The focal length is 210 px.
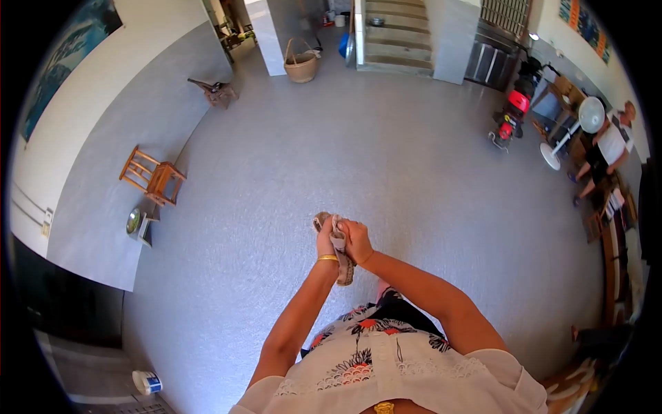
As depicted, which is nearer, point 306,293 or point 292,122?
point 306,293

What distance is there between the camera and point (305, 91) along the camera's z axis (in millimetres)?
1979

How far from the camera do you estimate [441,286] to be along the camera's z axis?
31.7 cm

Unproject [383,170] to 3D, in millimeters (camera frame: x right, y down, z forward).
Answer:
(368, -296, 1502)

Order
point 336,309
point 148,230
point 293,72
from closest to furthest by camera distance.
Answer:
point 336,309 < point 148,230 < point 293,72

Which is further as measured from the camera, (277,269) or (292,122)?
(292,122)

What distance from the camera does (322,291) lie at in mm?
383

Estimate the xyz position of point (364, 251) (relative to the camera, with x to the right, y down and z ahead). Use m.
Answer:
(0.063, 0.081, 0.414)

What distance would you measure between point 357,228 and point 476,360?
1.023ft

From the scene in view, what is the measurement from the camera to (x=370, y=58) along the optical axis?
200.2 centimetres

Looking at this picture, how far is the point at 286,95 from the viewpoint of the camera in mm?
1963

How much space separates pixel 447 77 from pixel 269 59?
1.955m

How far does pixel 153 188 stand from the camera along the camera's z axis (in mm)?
1270

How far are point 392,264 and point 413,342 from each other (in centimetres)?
15.7

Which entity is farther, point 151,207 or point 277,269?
point 151,207

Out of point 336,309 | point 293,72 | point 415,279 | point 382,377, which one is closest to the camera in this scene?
point 382,377

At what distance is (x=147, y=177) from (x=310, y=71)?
6.110 feet

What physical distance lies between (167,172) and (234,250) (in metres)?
0.958

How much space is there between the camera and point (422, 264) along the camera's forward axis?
3.908 feet

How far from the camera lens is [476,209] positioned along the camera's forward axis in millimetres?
1283

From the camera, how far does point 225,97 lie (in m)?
1.887

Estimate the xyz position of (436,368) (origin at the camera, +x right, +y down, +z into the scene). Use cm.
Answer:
(12.9, 19.6, 18.4)

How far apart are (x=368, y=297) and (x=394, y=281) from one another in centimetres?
85.1
